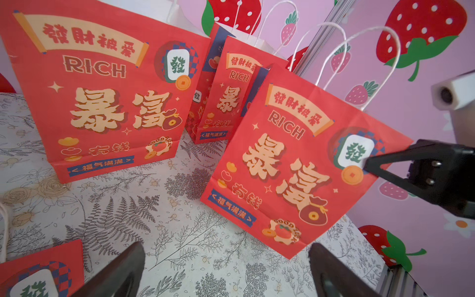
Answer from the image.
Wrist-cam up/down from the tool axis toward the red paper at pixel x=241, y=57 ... up
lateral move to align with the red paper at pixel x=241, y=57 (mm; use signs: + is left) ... -21
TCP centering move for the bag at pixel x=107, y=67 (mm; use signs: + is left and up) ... [148, 85]
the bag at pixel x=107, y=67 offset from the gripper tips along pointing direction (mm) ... 159
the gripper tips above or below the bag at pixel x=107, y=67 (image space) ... below
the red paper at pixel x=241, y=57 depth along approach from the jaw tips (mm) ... 341
